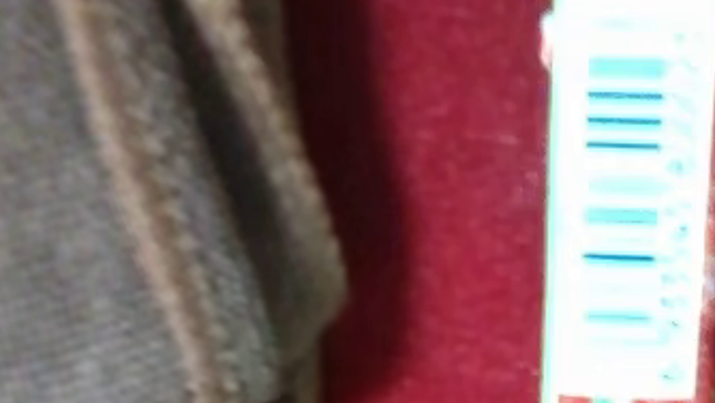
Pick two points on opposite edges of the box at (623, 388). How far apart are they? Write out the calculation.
True span: about 1.6 cm
Edge pixels: (541, 387), (714, 391)
Span in pixels = sqrt((714 - 541)^2 + (391 - 387)^2) = 173 px
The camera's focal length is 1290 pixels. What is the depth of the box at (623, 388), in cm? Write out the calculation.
Distance from the camera = focal length * true span / span in pixels = 1290 * 1.6 / 173 = 11.9 cm
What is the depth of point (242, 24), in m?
0.13
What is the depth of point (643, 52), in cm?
11.4
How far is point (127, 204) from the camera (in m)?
0.12
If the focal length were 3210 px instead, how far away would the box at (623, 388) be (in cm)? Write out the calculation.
Distance from the camera = focal length * true span / span in pixels = 3210 * 1.6 / 173 = 29.7 cm
